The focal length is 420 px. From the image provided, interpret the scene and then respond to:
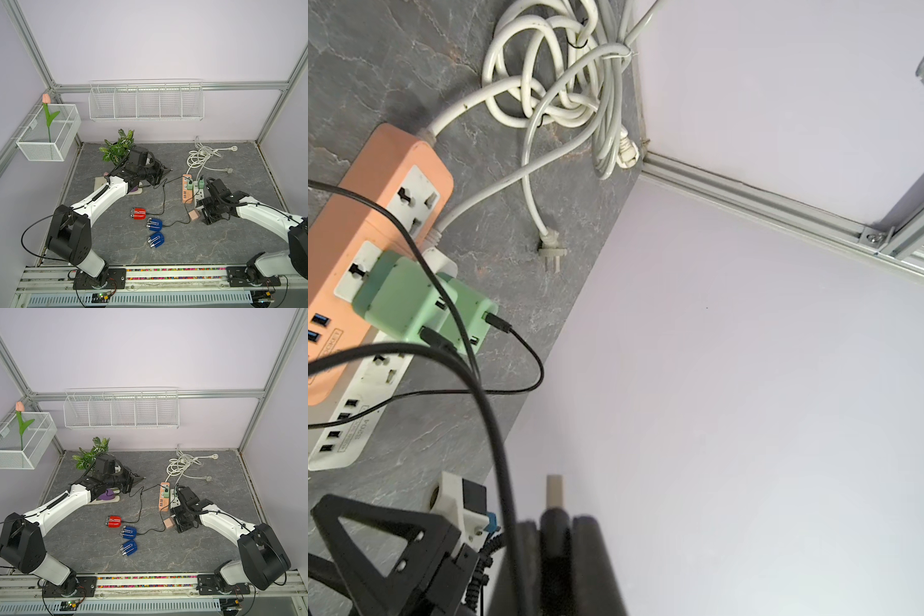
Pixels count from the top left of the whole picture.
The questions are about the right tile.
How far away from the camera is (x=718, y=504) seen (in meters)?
0.69

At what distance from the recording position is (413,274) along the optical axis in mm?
225

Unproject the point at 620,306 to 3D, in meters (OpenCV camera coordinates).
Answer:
(0.003, -0.003, 0.761)

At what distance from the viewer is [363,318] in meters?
0.23

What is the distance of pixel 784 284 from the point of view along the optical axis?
0.75m

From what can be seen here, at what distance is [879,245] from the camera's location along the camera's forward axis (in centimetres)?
71.6

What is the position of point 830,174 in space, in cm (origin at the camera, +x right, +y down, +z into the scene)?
(29.2, -17.5, 65.7)

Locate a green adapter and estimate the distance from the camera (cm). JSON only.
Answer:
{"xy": [401, 294], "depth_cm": 22.2}

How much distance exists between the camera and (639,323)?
754 millimetres

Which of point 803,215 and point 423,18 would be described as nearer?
point 423,18

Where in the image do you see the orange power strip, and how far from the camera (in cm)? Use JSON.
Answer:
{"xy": [330, 243], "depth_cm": 21.0}

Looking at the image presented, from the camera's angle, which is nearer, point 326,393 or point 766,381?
point 326,393

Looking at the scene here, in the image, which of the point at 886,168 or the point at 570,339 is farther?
the point at 570,339

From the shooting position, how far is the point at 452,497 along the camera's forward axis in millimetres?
296

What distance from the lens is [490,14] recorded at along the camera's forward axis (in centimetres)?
28.1

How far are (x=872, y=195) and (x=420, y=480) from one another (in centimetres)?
69.4

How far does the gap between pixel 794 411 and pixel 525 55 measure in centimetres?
61.2

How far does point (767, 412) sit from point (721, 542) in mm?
196

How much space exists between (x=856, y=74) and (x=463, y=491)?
546mm
